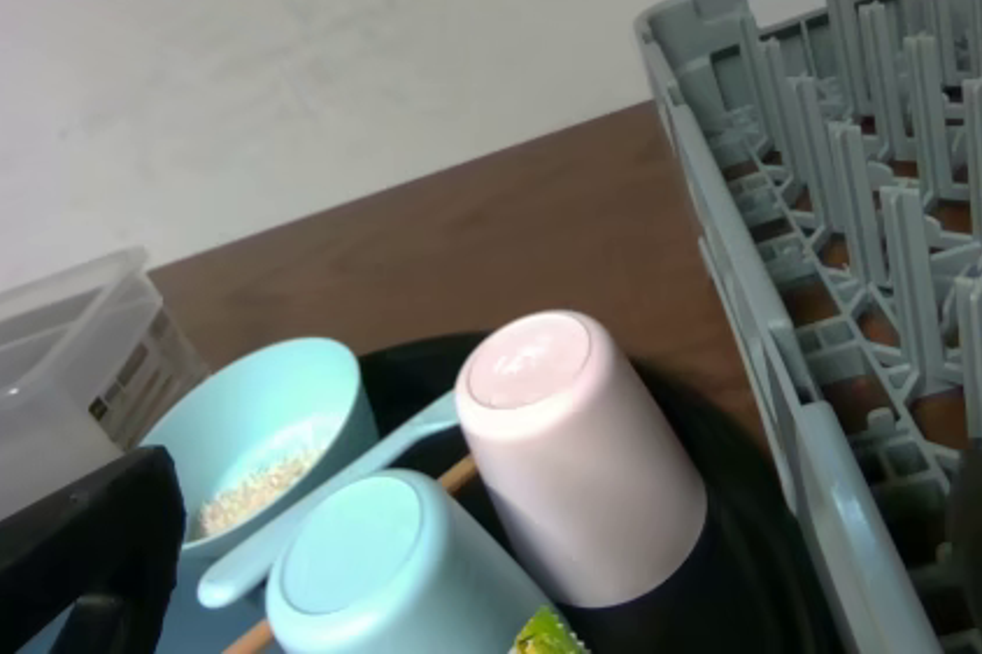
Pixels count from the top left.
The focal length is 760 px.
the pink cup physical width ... 6cm.
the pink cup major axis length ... 10cm.
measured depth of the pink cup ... 24cm.
